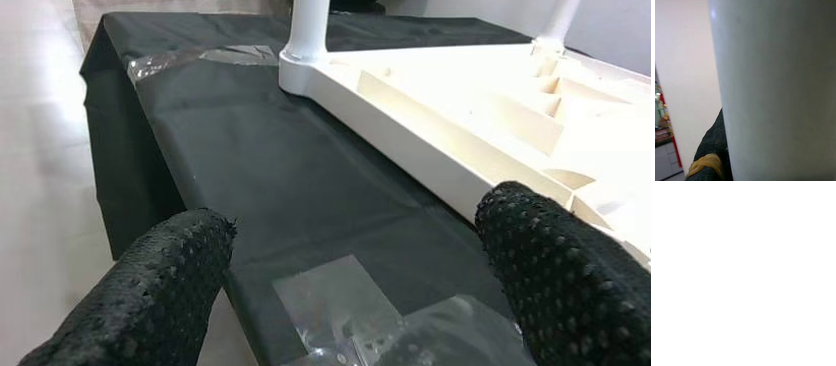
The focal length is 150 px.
Operator: Work out how far the leg at pixel <793, 90> is from the point at <764, 113>. Measure in mm. Leave out the unit.
Robot: 13
Operator: How far back from the lens is the point at <764, 113>, in mm? Leave out the unit.
Robot: 51
Operator: Give me the depth of the leg at pixel <793, 90>. Measure in mm. Leave out the unit.
Robot: 46
Operator: Say the depth of the point at <784, 123>. Measure in mm. Leave out the unit.
Robot: 50
Operator: Give me the range from the camera to the point at <748, 152>. Measure in mm. Leave out the unit.
Robot: 61
Operator: How far is the point at <733, 42> from me, looking through this camera, in mm? Leave out the unit.
Robot: 49
